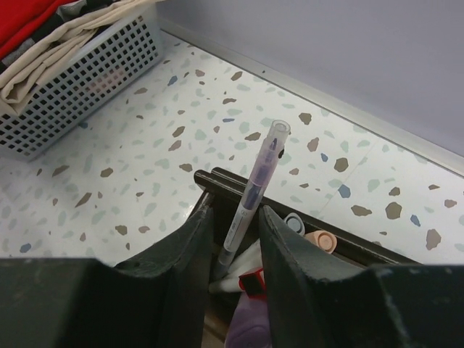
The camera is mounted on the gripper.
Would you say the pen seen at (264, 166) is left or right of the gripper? right
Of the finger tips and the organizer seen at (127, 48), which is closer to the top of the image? the organizer seen at (127, 48)
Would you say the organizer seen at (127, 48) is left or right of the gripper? left
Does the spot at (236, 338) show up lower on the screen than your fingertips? yes
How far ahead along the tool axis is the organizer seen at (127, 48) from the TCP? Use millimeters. 314 millimeters
